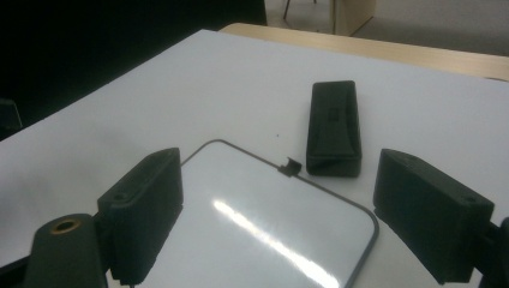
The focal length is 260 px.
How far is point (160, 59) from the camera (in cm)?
52.7
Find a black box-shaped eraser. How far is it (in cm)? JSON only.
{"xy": [333, 151], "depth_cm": 24.1}
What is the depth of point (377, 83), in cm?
34.4
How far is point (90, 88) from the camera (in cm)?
57.5
